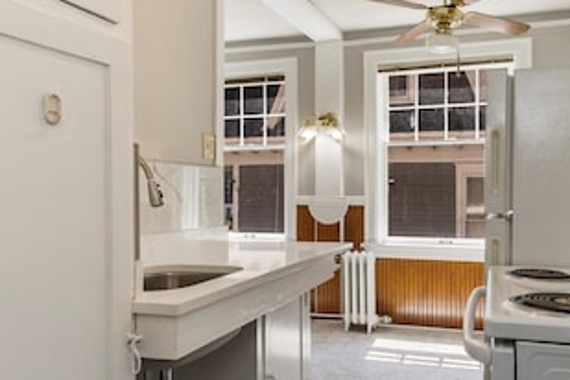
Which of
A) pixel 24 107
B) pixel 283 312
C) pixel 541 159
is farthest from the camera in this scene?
pixel 283 312

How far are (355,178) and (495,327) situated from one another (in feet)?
11.4

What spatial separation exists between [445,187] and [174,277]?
117 inches

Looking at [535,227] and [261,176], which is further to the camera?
[261,176]

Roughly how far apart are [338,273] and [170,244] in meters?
2.41

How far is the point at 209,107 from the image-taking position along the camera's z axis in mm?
2784

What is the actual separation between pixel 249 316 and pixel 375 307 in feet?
9.49

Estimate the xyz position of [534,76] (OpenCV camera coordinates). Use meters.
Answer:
(0.92, -0.42, 1.83)

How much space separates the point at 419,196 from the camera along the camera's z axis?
4.39m

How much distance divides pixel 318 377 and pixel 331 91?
8.07 ft

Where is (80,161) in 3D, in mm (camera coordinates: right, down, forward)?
(-444, -62, 1188)

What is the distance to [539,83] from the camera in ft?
5.97

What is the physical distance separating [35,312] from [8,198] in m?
0.24

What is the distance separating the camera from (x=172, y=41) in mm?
2497

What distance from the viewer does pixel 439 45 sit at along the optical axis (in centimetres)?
314

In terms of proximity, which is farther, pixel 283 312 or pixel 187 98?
pixel 187 98

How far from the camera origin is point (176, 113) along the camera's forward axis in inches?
99.8

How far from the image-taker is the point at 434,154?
4.35 meters

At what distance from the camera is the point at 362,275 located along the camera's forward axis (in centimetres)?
426

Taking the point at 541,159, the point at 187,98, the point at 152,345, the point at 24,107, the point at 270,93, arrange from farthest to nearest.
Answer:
1. the point at 270,93
2. the point at 187,98
3. the point at 541,159
4. the point at 152,345
5. the point at 24,107

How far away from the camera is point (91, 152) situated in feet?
3.99

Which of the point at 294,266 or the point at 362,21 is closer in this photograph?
the point at 294,266

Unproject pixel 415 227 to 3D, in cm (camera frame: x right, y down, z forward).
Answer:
(115, 33, 441)
